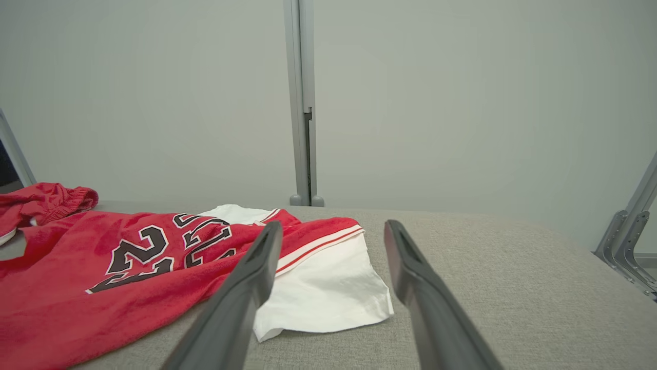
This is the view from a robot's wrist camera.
Going straight from the garment seen at [154, 257] to the surface at [496, 309] covers 371 millimeters.
The surface at [524, 157] lies at a distance from the surface at [298, 177] of about 650 millimeters.
From where the picture was taken, the surface at [298, 177] is about 790 millimeters away.
Measured from the camera, the garment seen at [154, 257] is 285 millimeters away.
